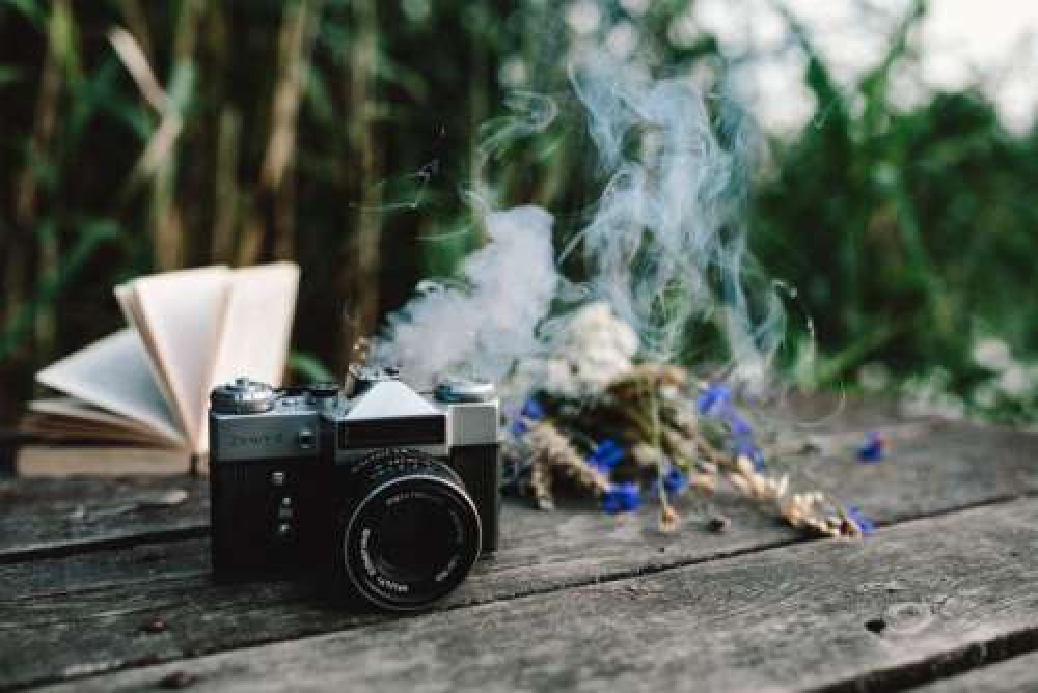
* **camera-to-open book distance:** 76.6 centimeters
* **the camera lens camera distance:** 61.3 centimeters
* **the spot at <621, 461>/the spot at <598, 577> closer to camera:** the spot at <598, 577>
